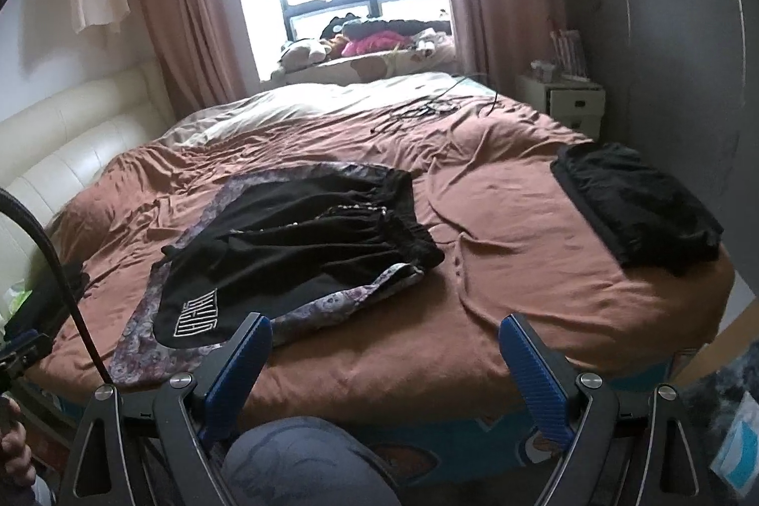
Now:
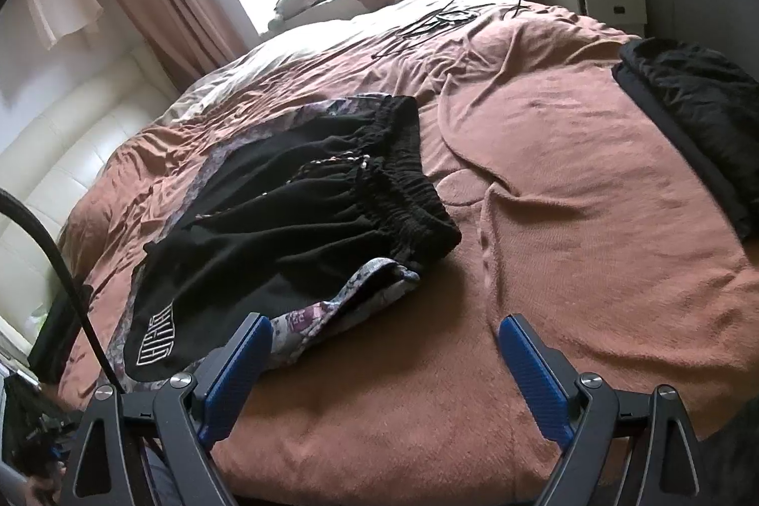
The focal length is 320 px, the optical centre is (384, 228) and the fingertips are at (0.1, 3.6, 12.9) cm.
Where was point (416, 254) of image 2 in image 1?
[421, 263]
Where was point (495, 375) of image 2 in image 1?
[466, 324]
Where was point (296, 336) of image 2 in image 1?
[350, 301]
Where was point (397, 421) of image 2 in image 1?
[415, 347]
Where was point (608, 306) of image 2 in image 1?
[526, 294]
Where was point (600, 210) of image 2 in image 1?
[526, 249]
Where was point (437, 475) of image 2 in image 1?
[440, 372]
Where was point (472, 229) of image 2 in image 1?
[449, 256]
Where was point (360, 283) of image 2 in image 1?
[390, 275]
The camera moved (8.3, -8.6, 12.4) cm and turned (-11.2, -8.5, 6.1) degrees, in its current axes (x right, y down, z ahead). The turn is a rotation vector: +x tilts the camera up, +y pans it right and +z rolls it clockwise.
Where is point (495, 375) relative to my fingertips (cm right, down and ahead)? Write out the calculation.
In image 1: (466, 324)
Lens distortion: too large to triangulate
Estimated depth ~ 21.0 cm
Right of the camera ~ 8.3 cm
Down from the camera ~ 10.9 cm
Offset = (right, down, depth) - fingertips = (8.3, 10.9, 21.0) - (0.1, 3.6, 12.9) = (8.2, 7.3, 8.1) cm
If I closed now, would that point be between the fingertips? no
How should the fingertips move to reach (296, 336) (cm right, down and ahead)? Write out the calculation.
In image 1: (350, 301)
Lens distortion: small
Corrected for the turn = (350, 301) rotated by (11.2, 8.5, -6.1) degrees = (402, 238)
Parallax in x = 402 - 296 = 106 px
Pixels from centre = 402 - 384 = 18 px
Depth = (focal length * move right - pixels from centre * move ahead) / parallax = (320 * 8.3 - 18 * 12.4) / 106 = (2656 - 223.2) / 106 = 2432.8 / 106 = 23.0 cm
Right of the camera ~ -6.8 cm
Down from the camera ~ 8.3 cm
Offset = (right, down, depth) - fingertips = (-6.8, 8.3, 23.0) - (0.1, 3.6, 12.9) = (-6.9, 4.7, 10.1) cm
If I closed now, would that point be between the fingertips? no
